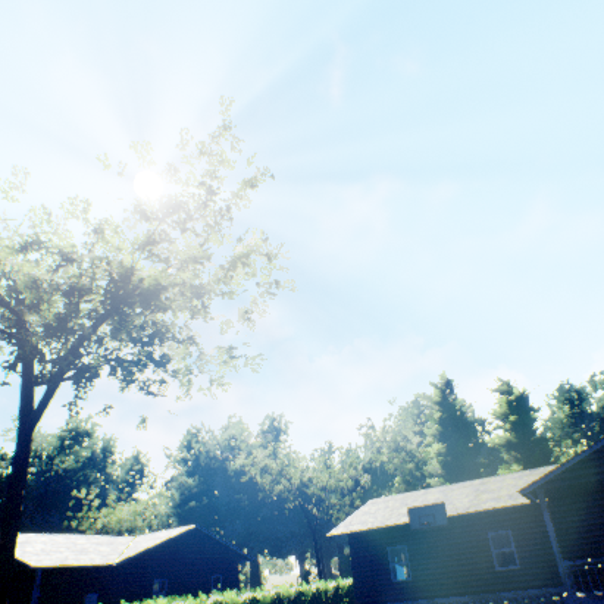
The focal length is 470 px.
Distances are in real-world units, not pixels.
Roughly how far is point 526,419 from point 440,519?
1639 inches

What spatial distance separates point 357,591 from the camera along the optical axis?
21.6m

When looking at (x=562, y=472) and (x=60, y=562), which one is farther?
(x=60, y=562)

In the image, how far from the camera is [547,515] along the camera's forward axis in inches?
588

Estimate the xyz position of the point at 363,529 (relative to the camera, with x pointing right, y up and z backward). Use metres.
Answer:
(3.08, -11.27, -21.63)

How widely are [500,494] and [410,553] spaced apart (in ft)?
17.0

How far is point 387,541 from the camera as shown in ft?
72.1

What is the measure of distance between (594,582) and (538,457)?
1565 inches

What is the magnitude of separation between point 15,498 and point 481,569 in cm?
1880

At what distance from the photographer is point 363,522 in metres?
22.9

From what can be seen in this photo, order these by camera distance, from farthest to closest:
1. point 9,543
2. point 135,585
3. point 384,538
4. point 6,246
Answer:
point 135,585, point 384,538, point 6,246, point 9,543

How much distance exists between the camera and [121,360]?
19279 millimetres

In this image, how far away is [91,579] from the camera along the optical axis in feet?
86.4

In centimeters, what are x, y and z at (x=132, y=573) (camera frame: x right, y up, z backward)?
(-953, -1559, -2566)

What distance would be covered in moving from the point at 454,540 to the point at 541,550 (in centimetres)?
377

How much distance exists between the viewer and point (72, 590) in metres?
26.8

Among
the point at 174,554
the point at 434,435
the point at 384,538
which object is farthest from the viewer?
the point at 434,435

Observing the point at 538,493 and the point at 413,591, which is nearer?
the point at 538,493

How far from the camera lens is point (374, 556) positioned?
22.0 m

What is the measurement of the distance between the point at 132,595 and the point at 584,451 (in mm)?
24492

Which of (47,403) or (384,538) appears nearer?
(47,403)

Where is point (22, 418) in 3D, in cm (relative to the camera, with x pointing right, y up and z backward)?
(-1009, -439, -1751)

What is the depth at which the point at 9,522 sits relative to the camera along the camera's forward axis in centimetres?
1517
